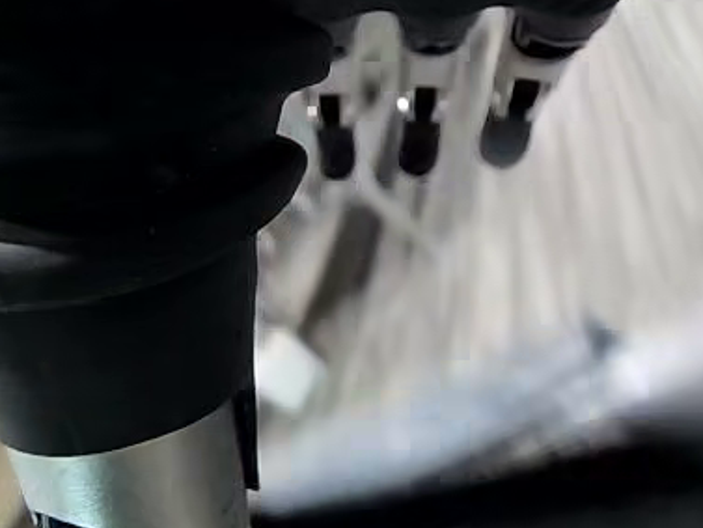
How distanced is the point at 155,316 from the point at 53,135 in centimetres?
2.6

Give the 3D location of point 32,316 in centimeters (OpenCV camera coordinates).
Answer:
(-3.6, 0.6, 6.4)

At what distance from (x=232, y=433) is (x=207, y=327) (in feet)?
0.07

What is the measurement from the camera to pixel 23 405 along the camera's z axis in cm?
7.0

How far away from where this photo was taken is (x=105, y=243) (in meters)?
0.06

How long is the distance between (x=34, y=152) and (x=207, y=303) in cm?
2.8

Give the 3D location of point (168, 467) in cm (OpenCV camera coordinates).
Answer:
(-2.6, 2.8, 8.0)

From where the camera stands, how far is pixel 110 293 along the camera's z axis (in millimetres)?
62

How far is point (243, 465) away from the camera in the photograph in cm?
9.2

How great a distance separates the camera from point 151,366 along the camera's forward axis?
7.2cm

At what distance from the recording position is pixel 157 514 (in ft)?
0.27

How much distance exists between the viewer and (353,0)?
8.2 centimetres

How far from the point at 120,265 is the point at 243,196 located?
16 mm

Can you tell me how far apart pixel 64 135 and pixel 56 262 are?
0.01m

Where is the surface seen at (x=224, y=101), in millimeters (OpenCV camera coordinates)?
(-14, -17, 59)

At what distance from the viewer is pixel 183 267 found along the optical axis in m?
0.07

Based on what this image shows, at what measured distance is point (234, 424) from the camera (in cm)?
8.6
